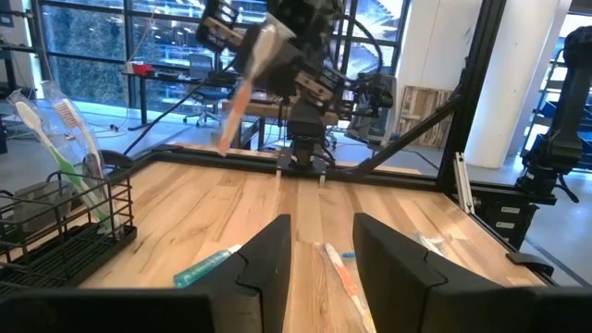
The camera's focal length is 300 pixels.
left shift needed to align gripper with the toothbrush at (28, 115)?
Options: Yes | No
Yes

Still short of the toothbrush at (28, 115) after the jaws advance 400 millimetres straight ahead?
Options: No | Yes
No

